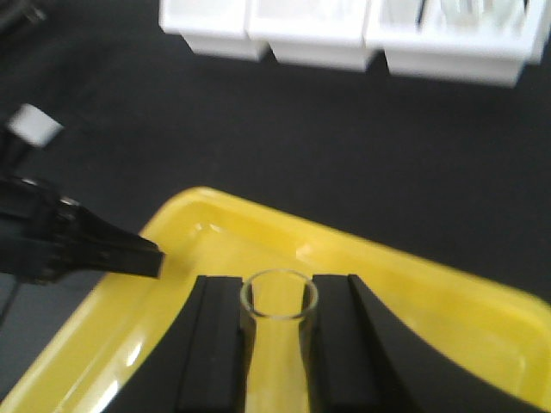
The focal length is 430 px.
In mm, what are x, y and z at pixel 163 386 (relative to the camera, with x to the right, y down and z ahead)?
(-19, 33, 72)

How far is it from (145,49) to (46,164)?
0.850 ft

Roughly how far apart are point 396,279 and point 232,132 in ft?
0.915

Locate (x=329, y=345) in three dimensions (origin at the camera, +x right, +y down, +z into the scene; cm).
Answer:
(1.1, 3.2, 8.8)

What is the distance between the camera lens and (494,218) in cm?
33.1

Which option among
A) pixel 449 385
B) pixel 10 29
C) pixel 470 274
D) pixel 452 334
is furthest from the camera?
pixel 10 29

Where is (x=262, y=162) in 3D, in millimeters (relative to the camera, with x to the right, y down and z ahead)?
(-15, -33, 452)

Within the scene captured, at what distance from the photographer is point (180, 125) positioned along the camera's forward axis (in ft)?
1.782

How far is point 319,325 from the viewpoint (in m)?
0.094

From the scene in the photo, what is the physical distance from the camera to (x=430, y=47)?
1.349 feet

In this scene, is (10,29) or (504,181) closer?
(504,181)

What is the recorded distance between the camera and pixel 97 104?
25.24 inches

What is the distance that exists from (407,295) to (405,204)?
3.69 inches

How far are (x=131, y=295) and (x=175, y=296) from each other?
0.126 feet

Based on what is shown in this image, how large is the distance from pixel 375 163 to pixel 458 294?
6.38 inches

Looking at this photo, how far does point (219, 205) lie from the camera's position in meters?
0.384

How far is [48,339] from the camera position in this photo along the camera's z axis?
0.389 m

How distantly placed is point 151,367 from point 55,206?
25.5cm

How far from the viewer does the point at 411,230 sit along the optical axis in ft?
1.132

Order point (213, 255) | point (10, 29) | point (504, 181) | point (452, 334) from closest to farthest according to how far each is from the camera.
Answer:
point (452, 334) → point (504, 181) → point (213, 255) → point (10, 29)

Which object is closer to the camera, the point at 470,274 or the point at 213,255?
the point at 470,274

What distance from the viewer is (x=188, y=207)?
401 millimetres

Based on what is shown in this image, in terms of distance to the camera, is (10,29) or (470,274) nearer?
(470,274)
